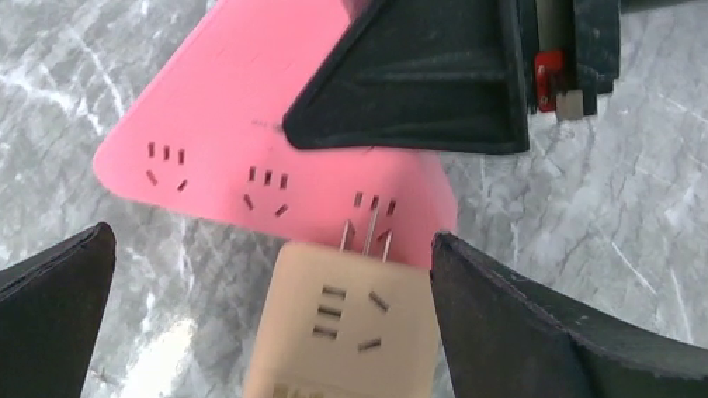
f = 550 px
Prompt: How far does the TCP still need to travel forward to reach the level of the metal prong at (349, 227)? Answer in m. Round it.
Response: That'd be 0.04 m.

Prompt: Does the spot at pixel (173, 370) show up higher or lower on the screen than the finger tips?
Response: In the camera image, the spot at pixel (173, 370) appears lower than the finger tips.

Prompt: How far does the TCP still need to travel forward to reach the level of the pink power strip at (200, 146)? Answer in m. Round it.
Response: That'd be 0.06 m.

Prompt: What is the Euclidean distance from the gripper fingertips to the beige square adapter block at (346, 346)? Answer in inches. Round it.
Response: The gap is 2 in.

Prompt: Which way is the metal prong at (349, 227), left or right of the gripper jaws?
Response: From what I can see, right.

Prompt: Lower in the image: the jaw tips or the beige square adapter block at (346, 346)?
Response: The beige square adapter block at (346, 346) is lower in the image.

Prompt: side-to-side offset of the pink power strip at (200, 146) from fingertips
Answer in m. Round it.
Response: My estimate is 0.03 m left.

